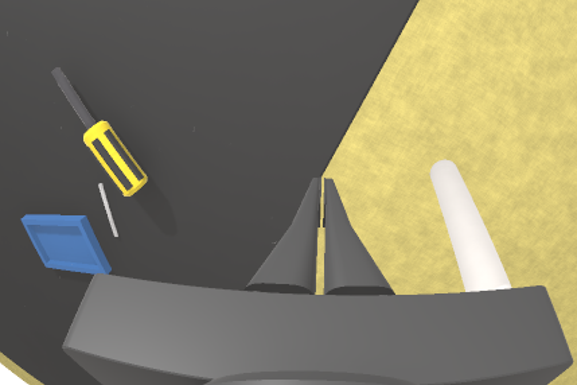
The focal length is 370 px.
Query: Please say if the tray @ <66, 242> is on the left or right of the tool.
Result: left
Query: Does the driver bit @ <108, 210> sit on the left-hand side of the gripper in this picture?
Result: Yes.
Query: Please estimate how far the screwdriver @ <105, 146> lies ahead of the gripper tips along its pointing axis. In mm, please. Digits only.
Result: 92
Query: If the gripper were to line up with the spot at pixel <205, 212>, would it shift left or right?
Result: left
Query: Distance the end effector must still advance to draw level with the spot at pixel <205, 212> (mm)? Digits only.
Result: 96
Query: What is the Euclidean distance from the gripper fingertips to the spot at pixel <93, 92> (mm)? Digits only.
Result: 229
